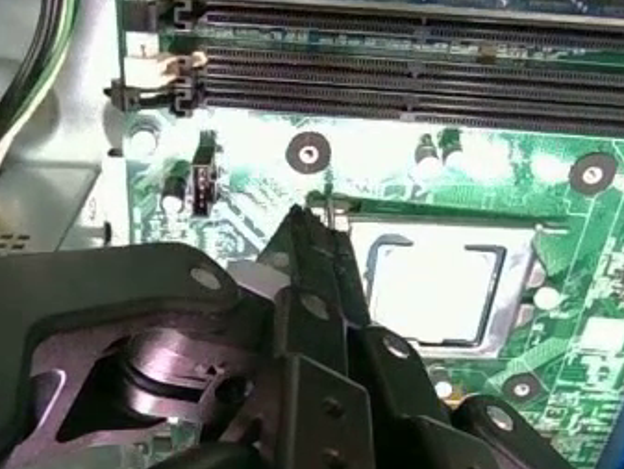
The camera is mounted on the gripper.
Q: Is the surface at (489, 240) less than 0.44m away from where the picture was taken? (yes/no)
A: Yes
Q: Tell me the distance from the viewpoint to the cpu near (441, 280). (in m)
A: 0.212m
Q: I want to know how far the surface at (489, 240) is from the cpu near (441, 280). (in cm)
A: 1.8cm
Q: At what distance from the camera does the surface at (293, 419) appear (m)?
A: 0.086m
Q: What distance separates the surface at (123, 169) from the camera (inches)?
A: 8.3in
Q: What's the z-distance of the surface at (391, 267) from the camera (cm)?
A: 21.0cm
